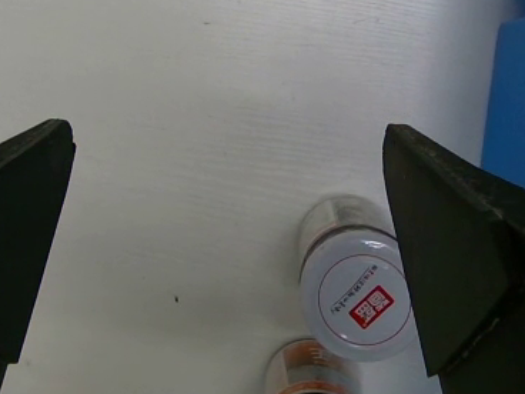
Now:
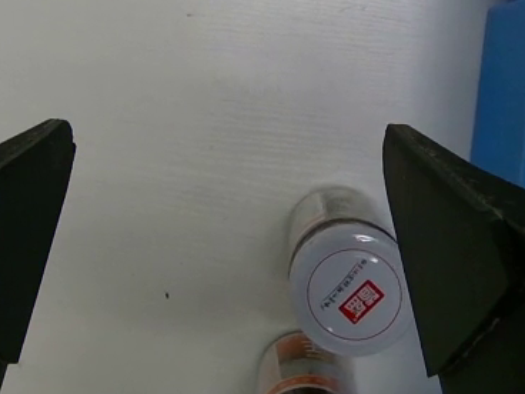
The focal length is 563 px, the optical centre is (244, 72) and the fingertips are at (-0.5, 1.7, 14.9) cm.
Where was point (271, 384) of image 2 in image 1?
[278, 389]
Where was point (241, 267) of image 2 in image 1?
[252, 272]
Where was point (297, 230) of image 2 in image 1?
[308, 236]
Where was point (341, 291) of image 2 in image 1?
[352, 296]
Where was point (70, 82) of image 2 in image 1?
[84, 87]
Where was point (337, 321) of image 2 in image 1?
[347, 326]
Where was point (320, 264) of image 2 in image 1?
[330, 269]
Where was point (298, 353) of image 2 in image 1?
[306, 359]
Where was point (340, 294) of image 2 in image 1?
[350, 299]
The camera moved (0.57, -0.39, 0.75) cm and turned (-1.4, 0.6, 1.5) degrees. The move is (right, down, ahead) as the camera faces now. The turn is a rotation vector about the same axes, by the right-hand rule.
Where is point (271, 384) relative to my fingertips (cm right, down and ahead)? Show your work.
In image 1: (278, 389)
Lens distortion: small
Corrected for the turn = (278, 389) rotated by (1.4, -0.6, -1.5) degrees = (280, 370)
Shift in y = 370 − 384 = -14 px
Pixels from centre = 370 − 72 = 298 px
Depth = (focal length × move down − pixels from centre × move ahead) ÷ shift = (563 × (-0.39) − 298 × 0.75) ÷ (-14) = (-219.57 − 223.5) ÷ (-14) = -443.07 ÷ (-14) = 31.6 cm
Right of the camera ≈ 1.5 cm
Down from the camera ≈ 17.7 cm
From the fingertips = (right, down, depth) − fingertips = (1.5, 17.7, 31.6) − (-0.5, 1.7, 14.9) = (2.0, 16.0, 16.7) cm
Between the fingers? no
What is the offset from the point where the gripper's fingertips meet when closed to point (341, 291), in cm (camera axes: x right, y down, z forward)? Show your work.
In image 1: (352, 296)
Lens distortion: small
Corrected for the turn = (352, 296) rotated by (1.4, -0.6, -1.5) degrees = (351, 277)
Shift in y = 277 − 291 = -14 px
Pixels from centre = 277 − 72 = 205 px
Depth = (focal length × move down − pixels from centre × move ahead) ÷ shift = (563 × (-0.39) − 205 × 0.75) ÷ (-14) = (-219.57 − 153.75) ÷ (-14) = -373.32 ÷ (-14) = 26.7 cm
Right of the camera = (x − centre x) × depth ÷ focal length = (341 − 244) × 26.7 ÷ 563 = 4.6 cm
Down from the camera = (y − centre y) × depth ÷ focal length = (291 − 72) × 26.7 ÷ 563 = 10.4 cm
From the fingertips = (right, down, depth) − fingertips = (4.6, 10.4, 26.7) − (-0.5, 1.7, 14.9) = (5.1, 8.7, 11.8) cm
Between the fingers? no
